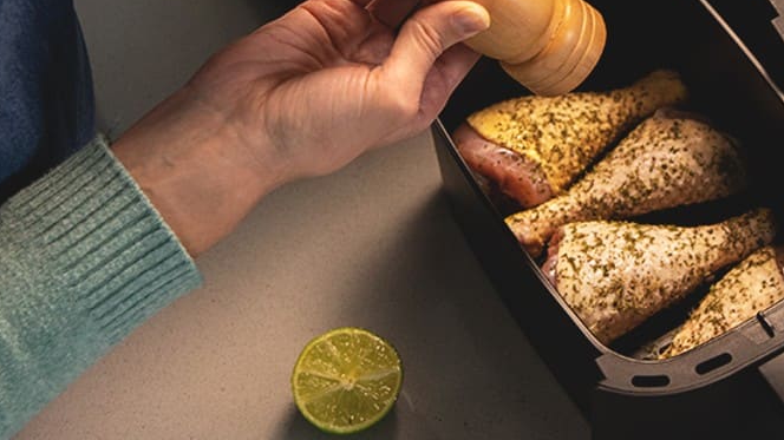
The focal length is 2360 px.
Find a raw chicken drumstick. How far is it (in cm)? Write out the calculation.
Pixel: (642, 178)
Endpoints: (509, 227), (733, 142)
Span in pixels = √((733 - 509)² + (227 - 142)²) = 240 px
Physical span ≈ 11.8 cm
Distance from the camera = focal length · physical span / span in pixels = 2360 · 11.8 / 240 = 116.0 cm
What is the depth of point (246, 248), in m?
1.229
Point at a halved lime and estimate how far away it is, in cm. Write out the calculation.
Pixel: (346, 380)
Endpoints: (296, 406), (396, 353)
Span in pixels = √((396 - 296)² + (406 - 353)²) = 113 px
Physical span ≈ 5.5 cm
Distance from the camera = focal length · physical span / span in pixels = 2360 · 5.5 / 113 = 114.9 cm
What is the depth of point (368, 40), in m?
1.105
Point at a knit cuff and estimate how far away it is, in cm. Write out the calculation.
Pixel: (100, 243)
Endpoints: (50, 172), (155, 312)
Span in pixels = √((155 - 50)² + (312 - 172)²) = 175 px
Physical span ≈ 7.5 cm
Distance from the camera = focal length · physical span / span in pixels = 2360 · 7.5 / 175 = 101.1 cm
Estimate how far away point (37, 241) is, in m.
1.010
